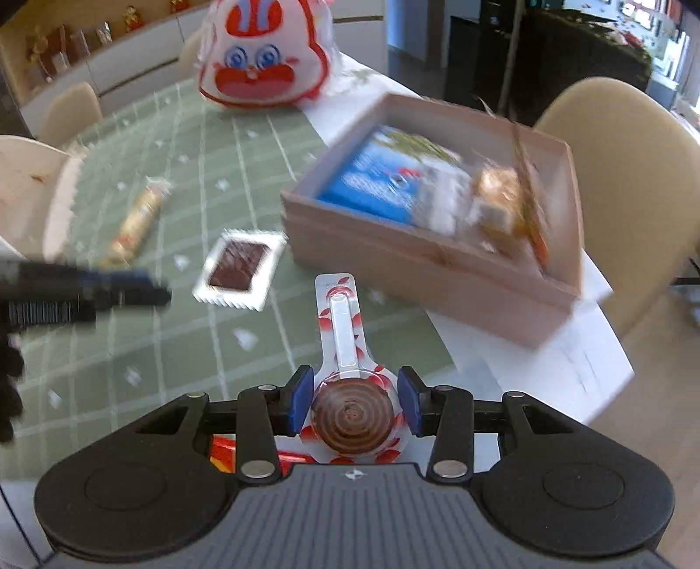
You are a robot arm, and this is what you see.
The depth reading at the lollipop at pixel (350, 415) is 12 centimeters.
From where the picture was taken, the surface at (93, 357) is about 21 centimeters away.
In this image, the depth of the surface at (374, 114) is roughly 28 centimeters.
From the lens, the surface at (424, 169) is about 25 centimeters away.
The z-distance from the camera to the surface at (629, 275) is 40 centimeters.
